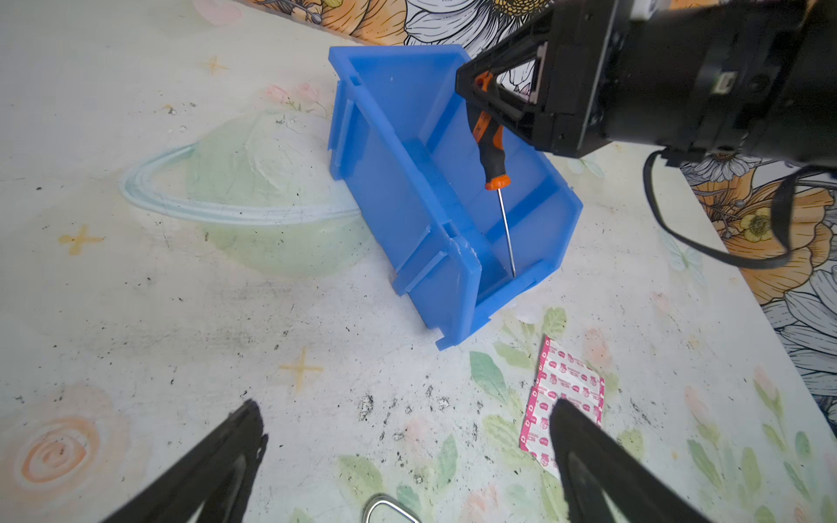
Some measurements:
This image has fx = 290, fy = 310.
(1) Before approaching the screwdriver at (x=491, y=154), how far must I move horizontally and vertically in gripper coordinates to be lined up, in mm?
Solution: right: 65 millimeters / up: 50 millimeters
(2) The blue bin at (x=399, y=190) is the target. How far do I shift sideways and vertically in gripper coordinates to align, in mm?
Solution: left: 5 millimeters / up: 24 millimeters
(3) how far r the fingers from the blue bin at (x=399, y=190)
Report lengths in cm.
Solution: 17.1 centimeters
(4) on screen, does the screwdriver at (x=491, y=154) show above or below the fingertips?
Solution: above
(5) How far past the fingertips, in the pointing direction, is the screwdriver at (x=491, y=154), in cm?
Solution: 16.6 centimeters
